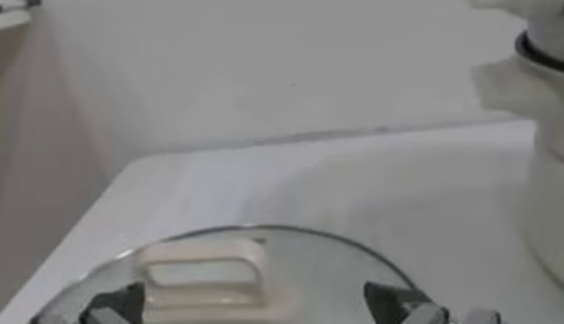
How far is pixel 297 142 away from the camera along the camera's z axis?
686 millimetres

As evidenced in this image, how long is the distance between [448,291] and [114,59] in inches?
19.24

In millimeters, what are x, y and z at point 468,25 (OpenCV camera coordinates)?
(206, -152, 636)

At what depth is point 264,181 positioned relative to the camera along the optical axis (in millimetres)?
593

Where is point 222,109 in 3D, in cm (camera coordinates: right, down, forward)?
(-7.6, -6.6, 69.2)

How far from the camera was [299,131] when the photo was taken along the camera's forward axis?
69.5 centimetres

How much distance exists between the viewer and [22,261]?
79.4 centimetres

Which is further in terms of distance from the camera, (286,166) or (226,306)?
(286,166)

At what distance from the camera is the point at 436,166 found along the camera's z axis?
22.65 inches

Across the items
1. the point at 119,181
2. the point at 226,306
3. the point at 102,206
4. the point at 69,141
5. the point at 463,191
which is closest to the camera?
the point at 226,306

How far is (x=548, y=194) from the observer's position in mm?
360

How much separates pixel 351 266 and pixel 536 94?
17.2 cm

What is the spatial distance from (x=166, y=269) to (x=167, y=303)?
0.024 metres

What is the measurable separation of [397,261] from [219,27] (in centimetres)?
36.8

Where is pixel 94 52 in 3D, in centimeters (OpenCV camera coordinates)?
(-23.9, -13.8, 67.5)

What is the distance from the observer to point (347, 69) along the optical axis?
2.175 feet

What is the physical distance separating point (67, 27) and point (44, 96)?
0.100 m

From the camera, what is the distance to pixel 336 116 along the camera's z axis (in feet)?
2.247

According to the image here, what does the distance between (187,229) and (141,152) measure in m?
0.247

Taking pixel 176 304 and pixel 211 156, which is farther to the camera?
pixel 211 156

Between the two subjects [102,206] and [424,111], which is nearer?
[102,206]

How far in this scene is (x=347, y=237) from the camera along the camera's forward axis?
462 mm

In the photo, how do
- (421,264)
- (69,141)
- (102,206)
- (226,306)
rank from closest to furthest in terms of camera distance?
(226,306) → (421,264) → (102,206) → (69,141)
